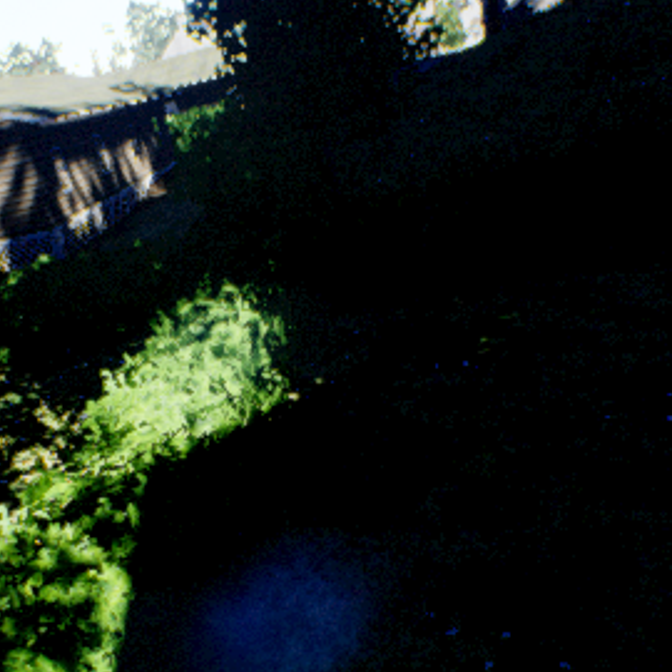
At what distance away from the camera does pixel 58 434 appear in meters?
11.5

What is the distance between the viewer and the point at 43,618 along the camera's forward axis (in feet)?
12.7

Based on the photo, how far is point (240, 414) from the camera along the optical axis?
849 centimetres

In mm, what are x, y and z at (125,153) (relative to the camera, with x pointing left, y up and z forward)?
(9913, 8145, 37809)

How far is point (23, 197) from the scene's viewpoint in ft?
90.1

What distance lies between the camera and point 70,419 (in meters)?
12.0

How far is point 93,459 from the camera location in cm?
596

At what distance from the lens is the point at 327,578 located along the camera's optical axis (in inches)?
265

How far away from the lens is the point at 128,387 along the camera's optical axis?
735 cm

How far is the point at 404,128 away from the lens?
28.5 metres
